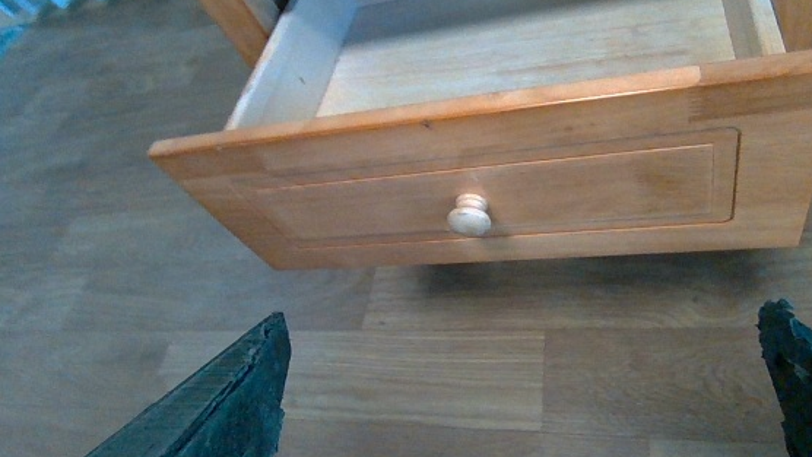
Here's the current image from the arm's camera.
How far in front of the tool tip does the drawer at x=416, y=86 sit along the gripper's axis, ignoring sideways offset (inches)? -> approx. 15.1 in
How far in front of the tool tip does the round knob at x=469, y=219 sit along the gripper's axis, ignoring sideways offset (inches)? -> approx. 7.8 in
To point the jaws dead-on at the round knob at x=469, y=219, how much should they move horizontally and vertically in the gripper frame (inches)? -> left 0.3 in; down 4.1 in
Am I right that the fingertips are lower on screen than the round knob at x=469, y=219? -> yes
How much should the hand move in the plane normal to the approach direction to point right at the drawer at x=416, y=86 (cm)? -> left 5.2 cm; down 9.2 cm
